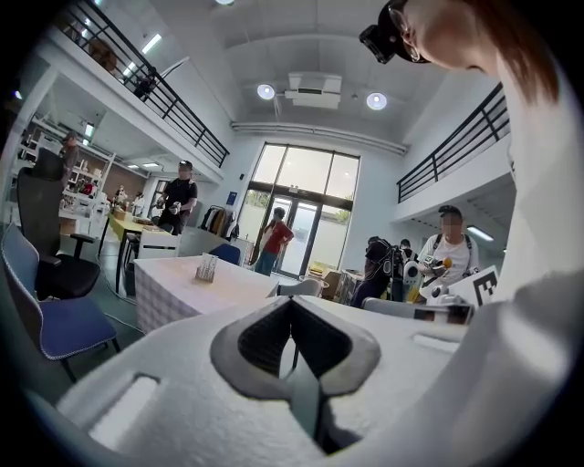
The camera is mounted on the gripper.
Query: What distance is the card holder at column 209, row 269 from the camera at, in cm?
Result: about 69.8 cm
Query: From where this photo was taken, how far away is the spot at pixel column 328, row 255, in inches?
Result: about 160.0 in
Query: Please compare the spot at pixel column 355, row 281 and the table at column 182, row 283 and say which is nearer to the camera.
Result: the table at column 182, row 283
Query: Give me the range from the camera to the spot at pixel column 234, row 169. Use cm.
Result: about 457.2 cm
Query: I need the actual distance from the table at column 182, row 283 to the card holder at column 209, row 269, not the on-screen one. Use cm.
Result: about 17.0 cm
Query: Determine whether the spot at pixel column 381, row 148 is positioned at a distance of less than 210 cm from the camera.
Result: no
